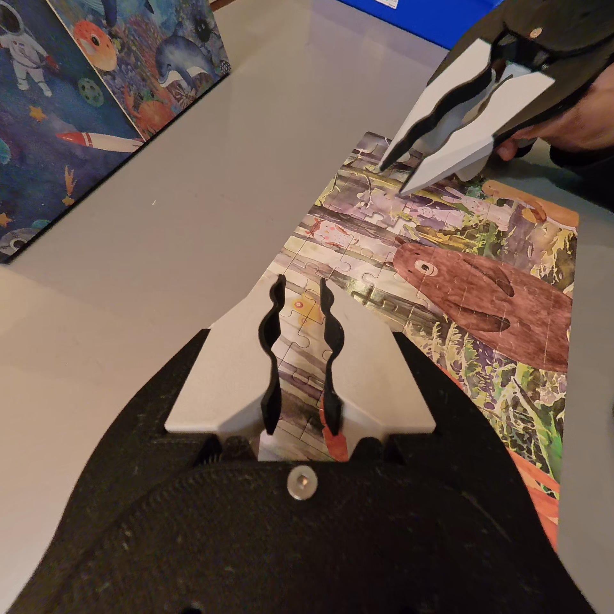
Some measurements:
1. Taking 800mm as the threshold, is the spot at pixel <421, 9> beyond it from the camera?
no
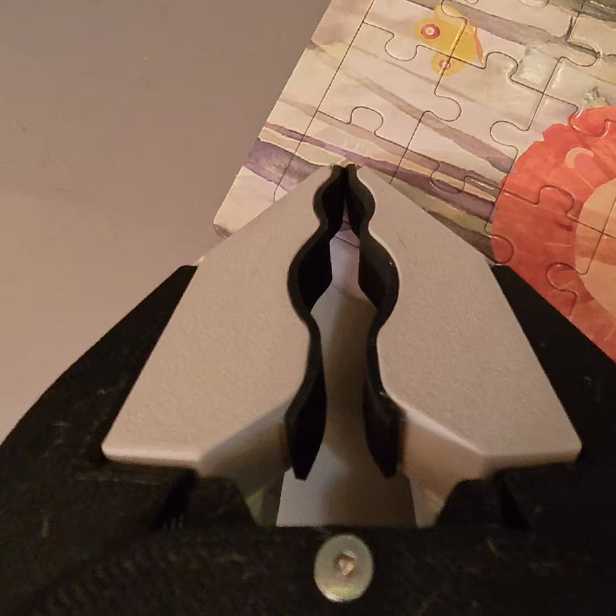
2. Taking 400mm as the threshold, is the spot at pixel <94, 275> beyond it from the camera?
no
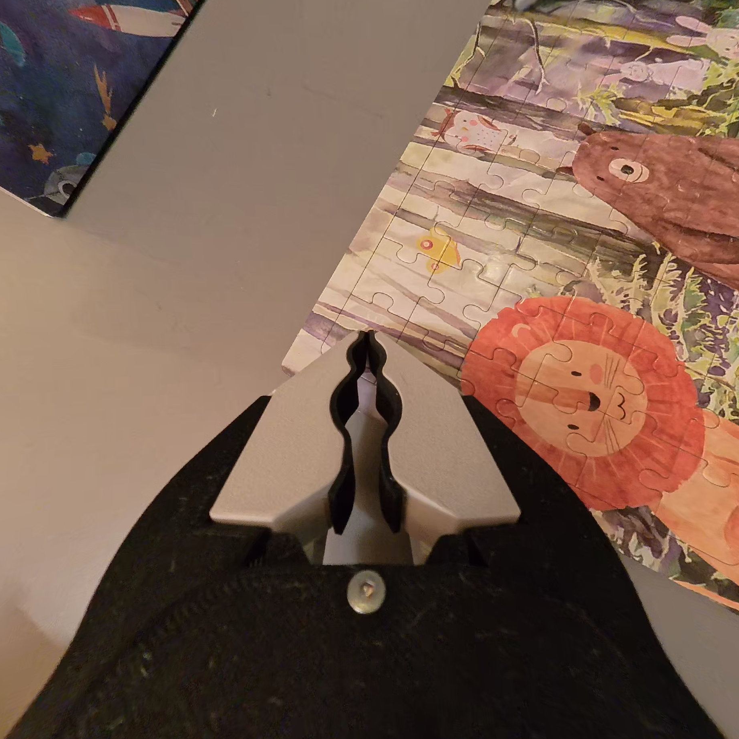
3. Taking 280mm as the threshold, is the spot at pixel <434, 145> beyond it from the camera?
no
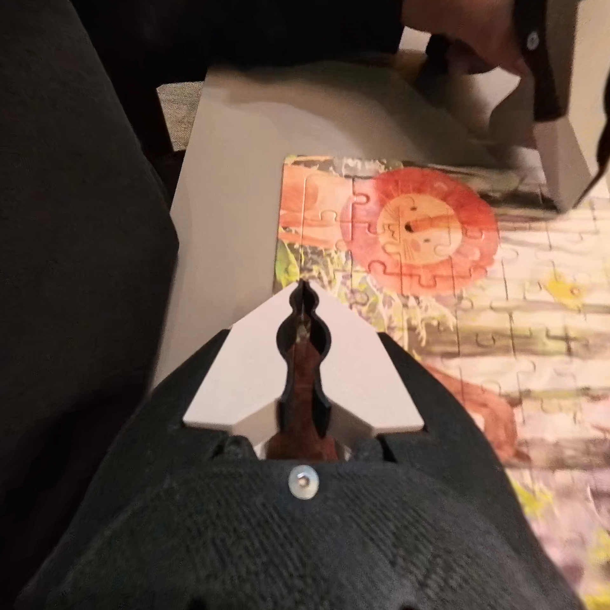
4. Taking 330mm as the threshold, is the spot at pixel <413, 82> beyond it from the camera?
no
